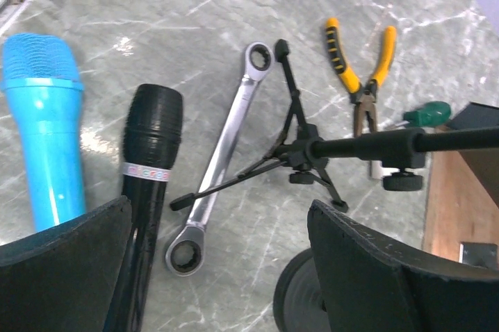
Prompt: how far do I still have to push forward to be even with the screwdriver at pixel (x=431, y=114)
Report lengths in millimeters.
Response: 215 mm

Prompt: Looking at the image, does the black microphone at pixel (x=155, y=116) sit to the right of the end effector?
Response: no

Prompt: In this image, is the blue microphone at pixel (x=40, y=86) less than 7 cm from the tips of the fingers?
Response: no

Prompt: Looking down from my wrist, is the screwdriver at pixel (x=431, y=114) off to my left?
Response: no

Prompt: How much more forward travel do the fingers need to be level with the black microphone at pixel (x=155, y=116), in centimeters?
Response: 8.7 cm

